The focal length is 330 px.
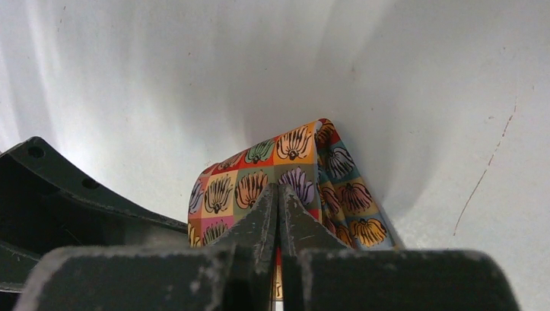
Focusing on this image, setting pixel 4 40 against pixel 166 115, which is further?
pixel 4 40

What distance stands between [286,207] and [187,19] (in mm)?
137

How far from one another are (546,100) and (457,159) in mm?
38

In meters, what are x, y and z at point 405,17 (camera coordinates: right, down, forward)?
(0.052, -0.055, 0.129)

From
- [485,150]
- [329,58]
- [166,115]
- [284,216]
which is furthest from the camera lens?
[166,115]

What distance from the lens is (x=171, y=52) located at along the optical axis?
0.685ft

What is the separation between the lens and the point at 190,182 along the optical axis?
0.846 feet

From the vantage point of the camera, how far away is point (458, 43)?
12.3 cm

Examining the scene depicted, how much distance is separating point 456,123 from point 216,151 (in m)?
0.148

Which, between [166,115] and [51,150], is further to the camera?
[166,115]

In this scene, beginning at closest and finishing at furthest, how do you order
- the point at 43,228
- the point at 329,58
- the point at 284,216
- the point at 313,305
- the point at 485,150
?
the point at 313,305 < the point at 284,216 < the point at 485,150 < the point at 329,58 < the point at 43,228

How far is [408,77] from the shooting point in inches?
5.43

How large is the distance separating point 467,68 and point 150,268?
134 mm

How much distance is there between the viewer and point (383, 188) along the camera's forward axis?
16.8cm

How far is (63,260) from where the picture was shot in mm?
34

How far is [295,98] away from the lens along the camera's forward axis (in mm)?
173

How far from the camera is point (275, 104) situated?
18.2cm

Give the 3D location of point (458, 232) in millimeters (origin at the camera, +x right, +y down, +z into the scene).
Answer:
(88, 37, 155)

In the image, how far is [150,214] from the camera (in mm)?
177

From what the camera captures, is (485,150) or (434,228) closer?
(485,150)

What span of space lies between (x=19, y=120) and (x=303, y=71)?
0.407 m

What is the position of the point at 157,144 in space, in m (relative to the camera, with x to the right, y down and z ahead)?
(-0.094, -0.009, 0.262)

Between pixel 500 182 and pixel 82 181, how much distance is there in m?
0.209
